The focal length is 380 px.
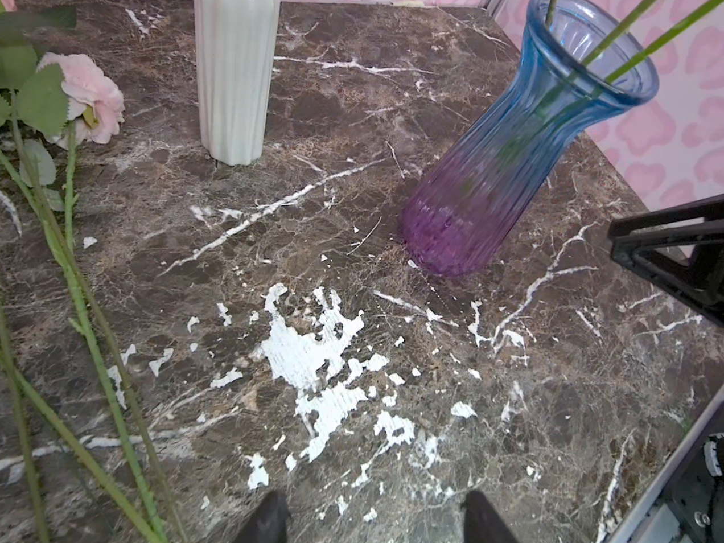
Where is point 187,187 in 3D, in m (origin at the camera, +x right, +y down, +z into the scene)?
(-0.161, -0.072, 0.365)

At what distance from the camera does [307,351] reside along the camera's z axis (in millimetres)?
324

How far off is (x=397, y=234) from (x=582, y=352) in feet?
0.806

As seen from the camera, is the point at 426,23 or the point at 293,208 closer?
the point at 293,208

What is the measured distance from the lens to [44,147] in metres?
0.330

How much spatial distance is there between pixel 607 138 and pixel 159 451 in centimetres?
81.9

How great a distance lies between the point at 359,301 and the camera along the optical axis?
36.4 cm

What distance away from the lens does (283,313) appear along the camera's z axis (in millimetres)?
334

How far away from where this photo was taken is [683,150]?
61.7 cm

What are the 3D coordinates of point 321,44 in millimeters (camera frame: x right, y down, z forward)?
(-54, -287, 538)

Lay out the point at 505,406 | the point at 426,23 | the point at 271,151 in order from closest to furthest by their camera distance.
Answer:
the point at 505,406 → the point at 271,151 → the point at 426,23

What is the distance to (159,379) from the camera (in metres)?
0.281

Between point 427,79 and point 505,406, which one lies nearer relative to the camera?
point 505,406

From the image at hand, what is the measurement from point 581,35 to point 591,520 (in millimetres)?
379

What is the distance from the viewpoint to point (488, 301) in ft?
1.359

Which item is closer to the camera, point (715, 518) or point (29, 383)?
point (29, 383)

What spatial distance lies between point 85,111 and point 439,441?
0.395 meters

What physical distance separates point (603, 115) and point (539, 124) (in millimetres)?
39

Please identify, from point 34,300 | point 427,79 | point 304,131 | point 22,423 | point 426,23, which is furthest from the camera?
point 426,23

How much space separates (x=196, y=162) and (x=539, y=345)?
15.54 inches

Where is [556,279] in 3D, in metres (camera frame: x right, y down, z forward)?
(0.241, 0.010, 0.466)

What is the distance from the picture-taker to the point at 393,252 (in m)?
0.405

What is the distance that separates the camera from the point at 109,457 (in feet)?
0.816
